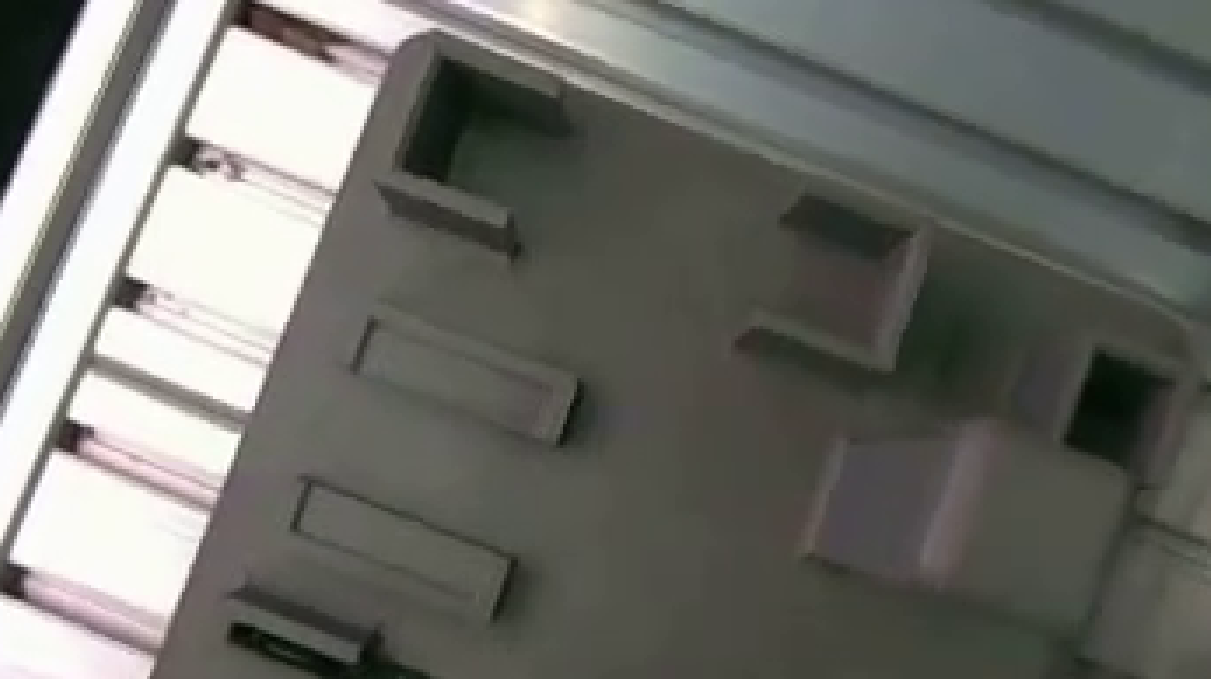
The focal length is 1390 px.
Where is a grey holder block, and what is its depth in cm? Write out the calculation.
Pixel: (446, 369)
Edge pixels: (363, 336), (570, 414)
Size in pixels = √((570 - 363)² + (414 - 336)²) = 221 px
True size ≈ 5.5 cm
Depth = focal length × true size / size in pixels = 1390 × 5.5 / 221 = 34.6 cm
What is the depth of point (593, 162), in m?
0.355
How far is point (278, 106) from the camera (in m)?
0.360
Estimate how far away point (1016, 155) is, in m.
0.364
